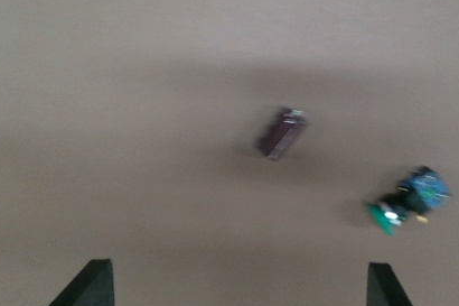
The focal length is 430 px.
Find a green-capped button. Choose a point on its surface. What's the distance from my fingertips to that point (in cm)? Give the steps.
Where the fingertips would meet: pixel (244, 271), depth ~ 16.4 cm
Green-capped button: pixel (410, 200), depth ~ 44.7 cm
Forward = object depth - fingertip depth = 44.7 - 16.4 = 28.3 cm
Right of the fingertips ~ 15.3 cm
Down from the fingertips ~ 2.9 cm
Distance = sqrt(forward**2 + right**2 + down**2) = sqrt(28.3**2 + 15.3**2 + 2.9**2) = 32.3 cm
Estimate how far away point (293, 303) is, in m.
0.492
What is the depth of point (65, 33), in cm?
45.2
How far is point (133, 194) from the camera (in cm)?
47.7
